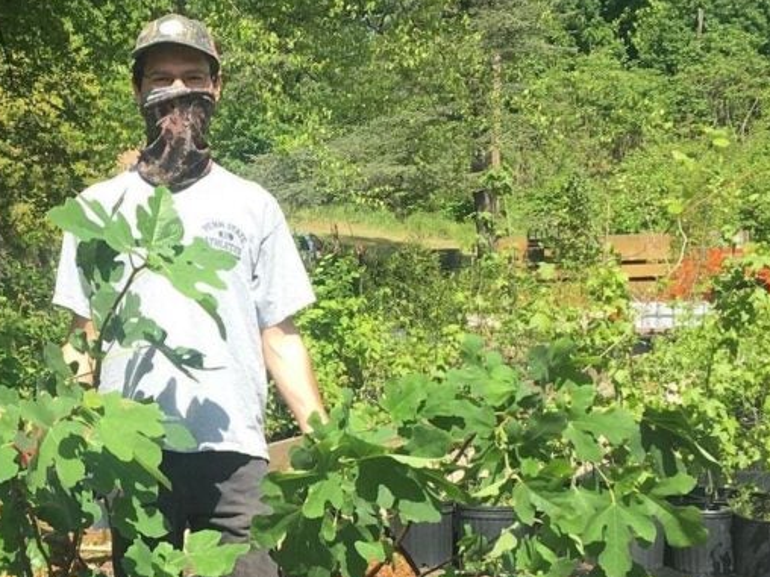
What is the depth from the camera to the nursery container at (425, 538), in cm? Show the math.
Edge pixels: (444, 505), (444, 565)
Actual size across the line of sight ≈ 29.5 cm
Size in the image = 565 - 505 = 60 px
Focal length ≈ 1300 px
Depth = focal length * actual size / size in the image = 1300 * 29.5 / 60 = 639.2 cm
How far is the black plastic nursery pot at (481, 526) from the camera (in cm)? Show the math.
Edge pixels: (455, 520), (513, 522)
Actual size across the line of sight ≈ 28.4 cm
Size in the image = sqrt((513 - 455)^2 + (522 - 520)^2) = 58 px
Depth = focal length * actual size / size in the image = 1300 * 28.4 / 58 = 636.6 cm
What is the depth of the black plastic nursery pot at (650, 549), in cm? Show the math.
Edge pixels: (658, 528), (658, 571)
Actual size across the line of sight ≈ 21.0 cm
Size in the image = 571 - 528 = 43 px
Depth = focal length * actual size / size in the image = 1300 * 21.0 / 43 = 634.9 cm
